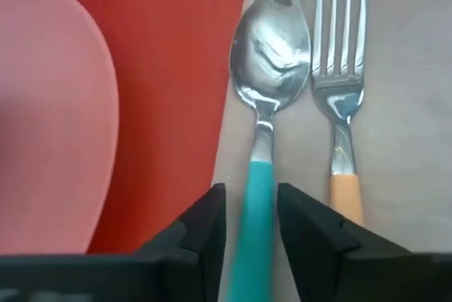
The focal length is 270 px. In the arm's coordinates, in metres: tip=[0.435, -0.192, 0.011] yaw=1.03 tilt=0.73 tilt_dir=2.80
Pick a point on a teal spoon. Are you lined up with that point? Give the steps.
Teal spoon: pixel (264, 100)
Spot straight below the gripper: (258, 196)
Gap right in the picture: about 0.004 m
Gap up in the picture: about 0.046 m
Picture right, in the arm's axes = (cos(yaw), sin(yaw)) = (cos(1.03), sin(1.03)) = (0.515, 0.857)
Picture up, in the arm's axes = (-sin(yaw), cos(yaw)) = (-0.857, 0.515)
Move = gap right * picture right + gap up * picture up = 0.004 * (0.515, 0.857) + 0.046 * (-0.857, 0.515) = (-0.037, 0.027) m
New position = tip + move = (0.435, -0.192) + (-0.037, 0.027) = (0.398, -0.165) m
Length of the move = sqrt((-0.037)^2 + 0.027^2) = 0.046 m
Lined up (within 0.02 m)? 0.046 >= 0.02, so no
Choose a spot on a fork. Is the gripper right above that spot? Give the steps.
Fork: pixel (341, 92)
Spot straight below the gripper: (258, 196)
Gap right in the picture: about 0.038 m
Gap up in the picture: about 0.045 m
Picture right, in the arm's axes = (cos(yaw), sin(yaw)) = (cos(1.03), sin(1.03)) = (0.515, 0.857)
Picture up, in the arm's axes = (-sin(yaw), cos(yaw)) = (-0.857, 0.515)
Move = gap right * picture right + gap up * picture up = 0.038 * (0.515, 0.857) + 0.045 * (-0.857, 0.515) = (-0.019, 0.056) m
New position = tip + move = (0.435, -0.192) + (-0.019, 0.056) = (0.416, -0.136) m
Length of the move = sqrt((-0.019)^2 + 0.056^2) = 0.059 m
Lined up (within 0.02 m)? 0.059 >= 0.02, so no
